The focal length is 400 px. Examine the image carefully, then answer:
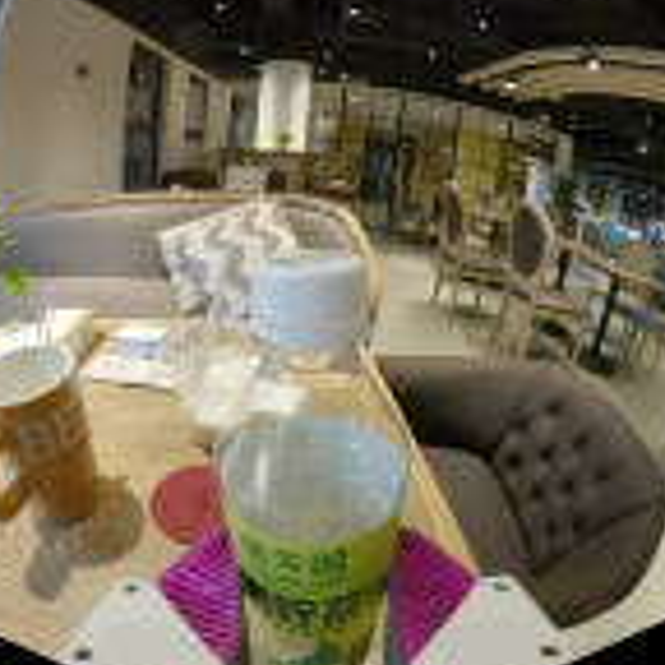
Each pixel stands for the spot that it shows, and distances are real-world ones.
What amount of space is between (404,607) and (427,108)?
6736 mm

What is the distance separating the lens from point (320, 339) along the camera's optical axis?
0.084 metres

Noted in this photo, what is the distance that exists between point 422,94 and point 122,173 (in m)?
4.283

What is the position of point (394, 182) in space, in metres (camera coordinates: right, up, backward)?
(0.962, 2.313, -5.853)

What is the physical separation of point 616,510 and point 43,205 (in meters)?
2.056

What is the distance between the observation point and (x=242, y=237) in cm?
127.5

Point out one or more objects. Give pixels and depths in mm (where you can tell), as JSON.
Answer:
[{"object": "grey armchair", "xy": [551, 468], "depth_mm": 619}, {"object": "tan mug", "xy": [34, 436], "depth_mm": 204}, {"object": "green label", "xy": [316, 593], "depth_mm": 92}, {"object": "clear glass", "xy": [219, 353]}, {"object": "white cap", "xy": [307, 297], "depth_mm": 81}, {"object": "clear plastic bottle", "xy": [311, 477]}]

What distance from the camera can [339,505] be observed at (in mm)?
85

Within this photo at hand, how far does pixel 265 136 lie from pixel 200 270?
4164mm

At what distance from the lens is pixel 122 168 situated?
3106mm

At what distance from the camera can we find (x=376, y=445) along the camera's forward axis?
0.089 meters

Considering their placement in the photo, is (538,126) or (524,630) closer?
(524,630)

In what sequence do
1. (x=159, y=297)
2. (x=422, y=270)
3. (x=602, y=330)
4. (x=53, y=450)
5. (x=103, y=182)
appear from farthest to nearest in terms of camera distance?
(x=422, y=270), (x=103, y=182), (x=602, y=330), (x=159, y=297), (x=53, y=450)

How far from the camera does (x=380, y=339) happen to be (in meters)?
2.439

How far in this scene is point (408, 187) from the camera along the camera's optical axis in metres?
6.079

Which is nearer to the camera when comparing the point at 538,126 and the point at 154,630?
the point at 154,630

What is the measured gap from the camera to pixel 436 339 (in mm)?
2521

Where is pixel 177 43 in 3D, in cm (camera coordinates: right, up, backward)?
(-164.6, 326.7, -333.4)
